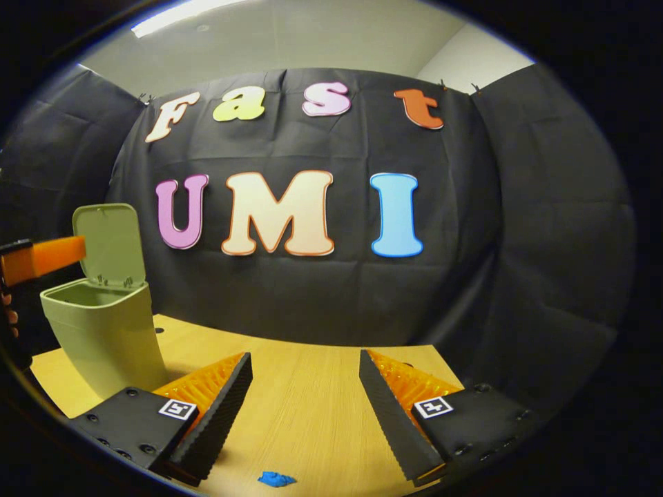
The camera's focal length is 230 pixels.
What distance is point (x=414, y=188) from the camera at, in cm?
72.8
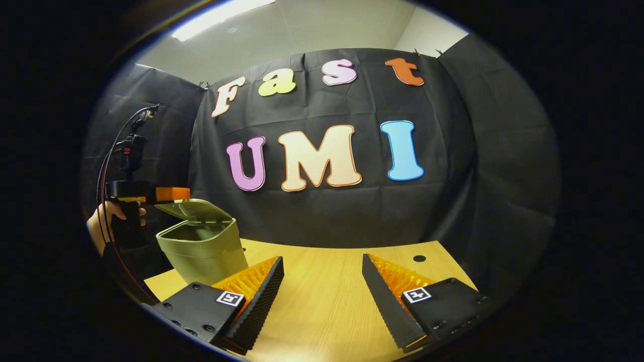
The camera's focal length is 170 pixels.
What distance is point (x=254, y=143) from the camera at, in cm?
78.8
